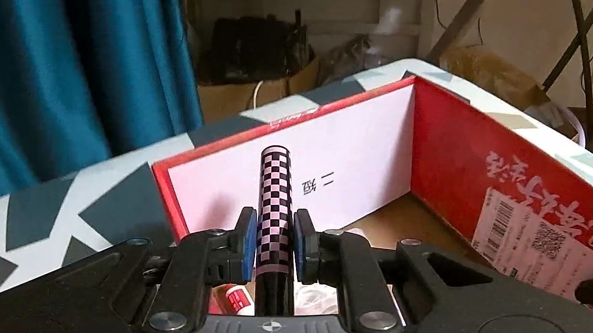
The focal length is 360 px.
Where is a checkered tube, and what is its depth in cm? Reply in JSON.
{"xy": [272, 256], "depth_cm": 12.3}
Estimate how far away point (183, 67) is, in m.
0.632
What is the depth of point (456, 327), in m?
0.053
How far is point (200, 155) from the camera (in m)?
0.221
